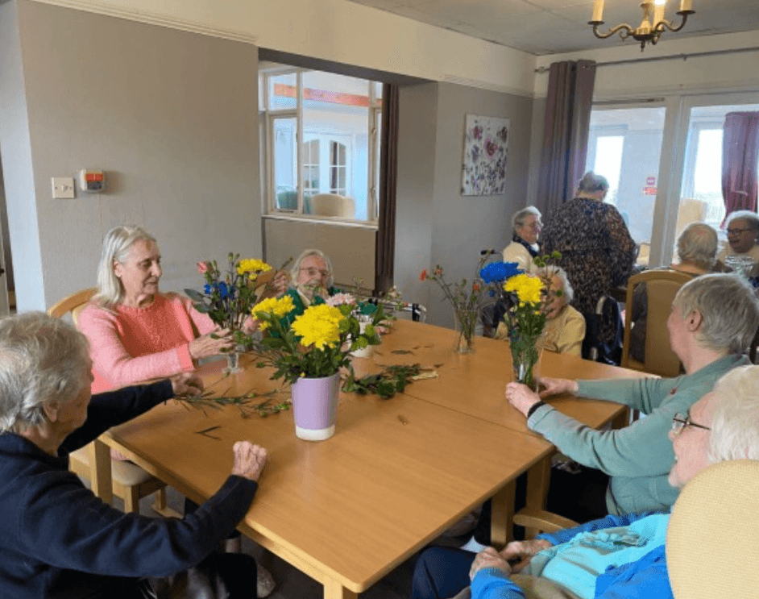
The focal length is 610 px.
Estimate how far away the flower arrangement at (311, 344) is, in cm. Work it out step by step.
Opposite edges: (260, 340), (388, 316)
Physical span ≈ 31.6 cm
Span in the image = sqrt((388 - 260)^2 + (340 - 316)^2) = 130 px
Distance = focal length * physical span / span in the image = 610 * 31.6 / 130 = 148.3 cm
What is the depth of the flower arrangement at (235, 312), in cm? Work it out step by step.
Opposite edges: (264, 261), (227, 373)
Physical span ≈ 37.8 cm
Span in the image = sqrt((264 - 227)^2 + (373 - 261)^2) = 118 px
Distance = focal length * physical span / span in the image = 610 * 37.8 / 118 = 195.4 cm
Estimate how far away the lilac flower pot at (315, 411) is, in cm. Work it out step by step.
Opposite edges: (315, 377), (315, 441)
Physical span ≈ 16.0 cm
Span in the image = 441 - 377 = 64 px
Distance = focal length * physical span / span in the image = 610 * 16.0 / 64 = 152.5 cm
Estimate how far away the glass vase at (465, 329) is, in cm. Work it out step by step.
Opposite edges: (466, 309), (465, 353)
Physical span ≈ 17.0 cm
Span in the image = sqrt((466 - 465)^2 + (353 - 309)^2) = 44 px
Distance = focal length * physical span / span in the image = 610 * 17.0 / 44 = 235.7 cm
